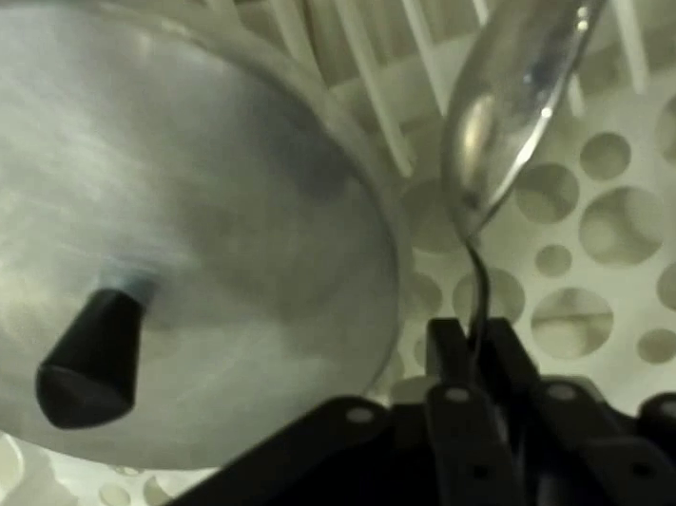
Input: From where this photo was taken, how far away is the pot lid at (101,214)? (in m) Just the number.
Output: 0.173
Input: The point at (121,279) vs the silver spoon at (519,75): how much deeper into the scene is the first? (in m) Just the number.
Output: 0.042
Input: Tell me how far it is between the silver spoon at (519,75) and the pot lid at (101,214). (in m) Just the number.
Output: 0.103
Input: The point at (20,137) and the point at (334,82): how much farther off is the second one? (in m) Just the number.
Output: 0.045
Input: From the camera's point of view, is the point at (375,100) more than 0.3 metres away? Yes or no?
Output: no
